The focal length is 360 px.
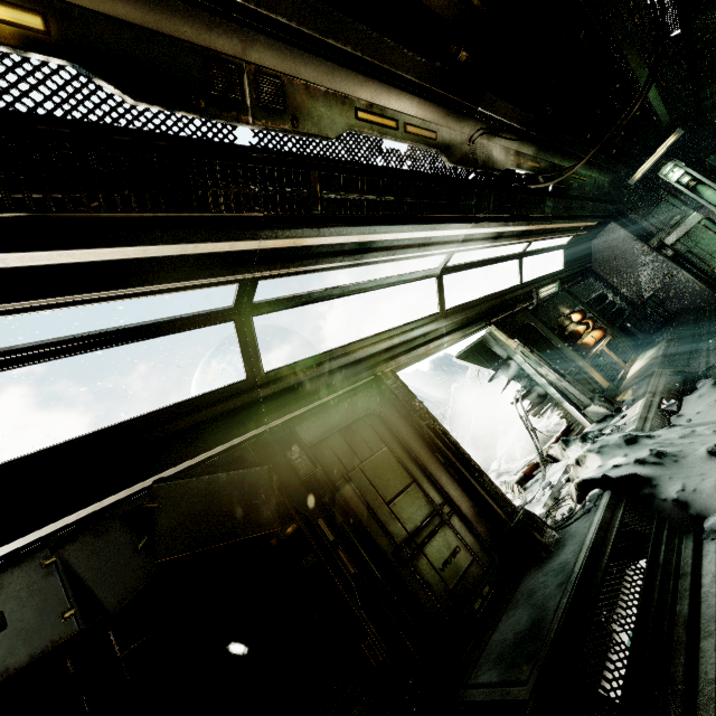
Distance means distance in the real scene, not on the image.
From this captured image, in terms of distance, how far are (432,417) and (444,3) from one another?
4.30 meters

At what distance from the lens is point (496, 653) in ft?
9.60

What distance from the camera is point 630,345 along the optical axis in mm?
10234

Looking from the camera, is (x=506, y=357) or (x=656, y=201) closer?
(x=506, y=357)

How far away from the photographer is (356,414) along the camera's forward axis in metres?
4.38

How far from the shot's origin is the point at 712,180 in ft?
35.4

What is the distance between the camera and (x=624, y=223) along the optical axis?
1245 cm

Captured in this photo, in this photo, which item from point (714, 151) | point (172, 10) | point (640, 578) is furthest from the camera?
point (714, 151)

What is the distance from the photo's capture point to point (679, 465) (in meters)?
3.75

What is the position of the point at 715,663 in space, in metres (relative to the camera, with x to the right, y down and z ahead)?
(2.15, 1.84, 2.15)

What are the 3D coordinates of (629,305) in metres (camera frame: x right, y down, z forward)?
(9.80, -1.88, 12.94)

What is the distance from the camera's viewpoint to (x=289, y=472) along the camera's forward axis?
3.54 meters

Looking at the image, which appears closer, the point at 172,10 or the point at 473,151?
the point at 172,10

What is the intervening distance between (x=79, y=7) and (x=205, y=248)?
4.28 feet

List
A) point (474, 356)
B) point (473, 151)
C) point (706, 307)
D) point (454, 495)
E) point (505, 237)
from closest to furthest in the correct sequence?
point (454, 495), point (473, 151), point (505, 237), point (474, 356), point (706, 307)

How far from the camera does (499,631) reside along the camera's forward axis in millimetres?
3170

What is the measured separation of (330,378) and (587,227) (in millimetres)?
10703

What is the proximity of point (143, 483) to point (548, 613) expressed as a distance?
3438 millimetres

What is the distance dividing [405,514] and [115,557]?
2576mm

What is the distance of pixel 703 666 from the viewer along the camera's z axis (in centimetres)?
219

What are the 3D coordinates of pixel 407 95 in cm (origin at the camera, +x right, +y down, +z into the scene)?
(50, -263, 359)

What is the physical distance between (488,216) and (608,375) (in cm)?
566

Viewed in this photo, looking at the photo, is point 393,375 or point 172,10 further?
point 393,375
